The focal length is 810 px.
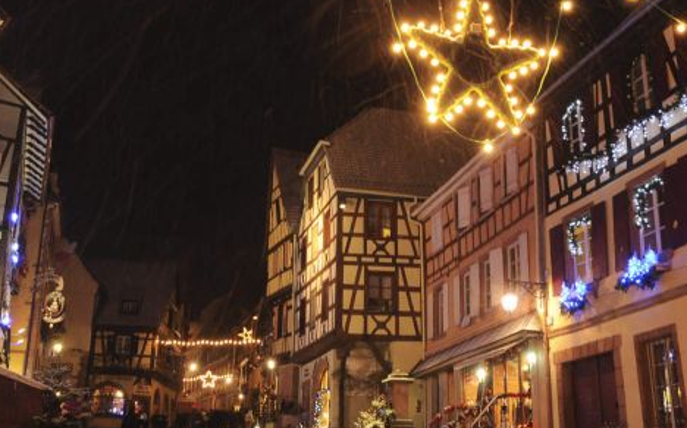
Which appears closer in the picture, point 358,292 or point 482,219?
point 482,219

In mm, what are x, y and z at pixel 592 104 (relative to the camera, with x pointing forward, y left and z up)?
(17682, -5516, 2420)

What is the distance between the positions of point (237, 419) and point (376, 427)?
83.2 ft

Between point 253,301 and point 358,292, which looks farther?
point 253,301

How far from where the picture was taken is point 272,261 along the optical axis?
4370 centimetres

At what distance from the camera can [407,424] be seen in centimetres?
2729

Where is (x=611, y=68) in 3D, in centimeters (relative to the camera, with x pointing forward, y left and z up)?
(1691, -570, 310)

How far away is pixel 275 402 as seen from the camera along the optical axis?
3995 centimetres

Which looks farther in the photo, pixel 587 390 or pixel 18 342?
pixel 18 342

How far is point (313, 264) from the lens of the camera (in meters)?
35.3

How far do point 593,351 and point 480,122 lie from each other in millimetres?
16858

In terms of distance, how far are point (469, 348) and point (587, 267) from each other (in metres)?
5.53

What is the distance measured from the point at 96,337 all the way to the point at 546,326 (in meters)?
40.0

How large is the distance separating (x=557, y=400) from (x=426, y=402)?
9.92 meters

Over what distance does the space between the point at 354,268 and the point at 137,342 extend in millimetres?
26994

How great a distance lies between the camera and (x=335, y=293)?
30.9m

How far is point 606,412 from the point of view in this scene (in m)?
16.4

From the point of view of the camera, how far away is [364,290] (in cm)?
3082

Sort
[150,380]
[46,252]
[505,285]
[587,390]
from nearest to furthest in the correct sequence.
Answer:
[587,390], [505,285], [46,252], [150,380]

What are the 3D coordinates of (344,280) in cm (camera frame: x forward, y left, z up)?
(3091, -5, -250)

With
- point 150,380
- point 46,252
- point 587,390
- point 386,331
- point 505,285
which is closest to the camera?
point 587,390

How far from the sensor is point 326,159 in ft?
110

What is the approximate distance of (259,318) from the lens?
51.8 meters
